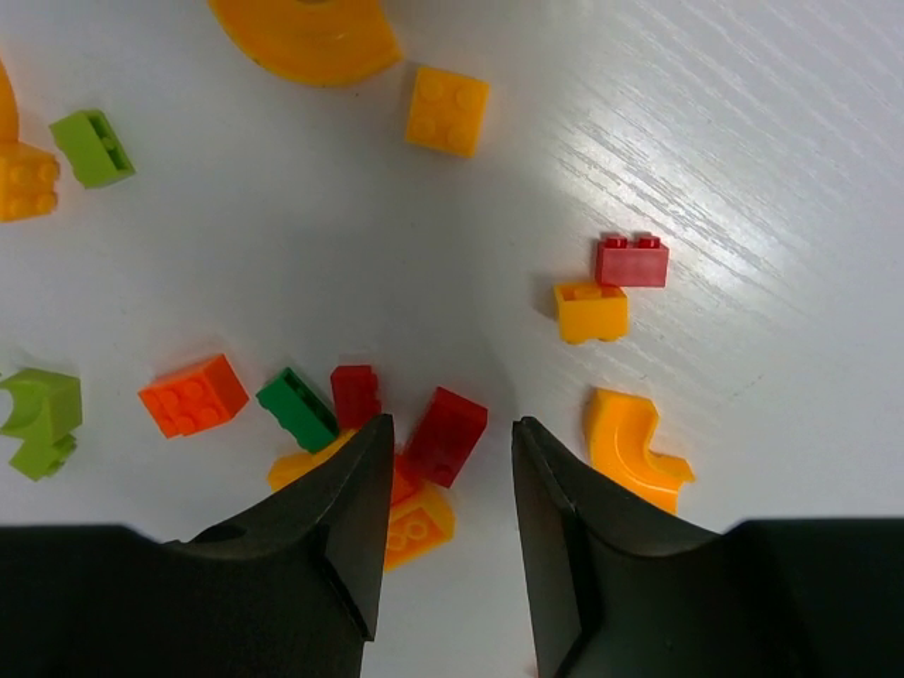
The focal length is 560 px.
Which side edge, right or left, would the green brick at column 86, row 140 leave the frame through if it took the shortest horizontal path out?
(A) left (B) right
A
Suppose the small orange brick at column 195, row 399 was the goal and the gripper had been traveling to the left as the camera sees it. Has it stopped short or overshot?
(A) overshot (B) stopped short
B
Were the photo reflected across its vertical midline, where would the small orange brick at column 195, row 399 end up, left or right?
(A) right (B) left
A
Gust hitting the green brick at column 86, row 140 on its outward-facing side: would it move left or right in the photo?
(A) right (B) left
A
